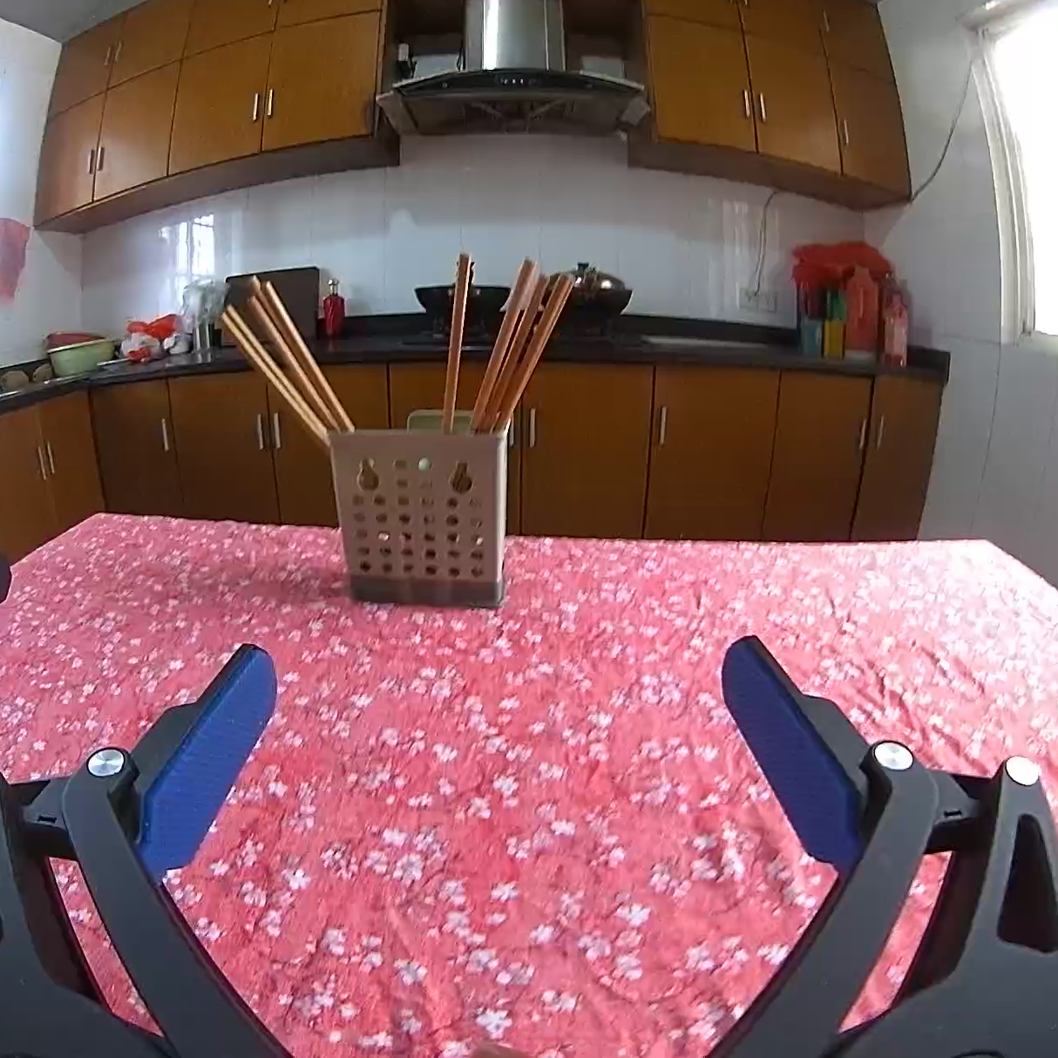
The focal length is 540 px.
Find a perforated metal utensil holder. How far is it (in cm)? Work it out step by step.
Position in the image: (421, 501)
Edges: (338, 516), (504, 520)
Size in the image = √((504 − 338)² + (520 − 516)²) = 166 px
Actual size ≈ 13.1 cm
Depth = focal length × actual size ÷ size in the image = 540 × 13.1 ÷ 166 = 42.6 cm
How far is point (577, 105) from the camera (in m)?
1.469
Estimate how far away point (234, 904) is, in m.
0.162
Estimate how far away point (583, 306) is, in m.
1.631
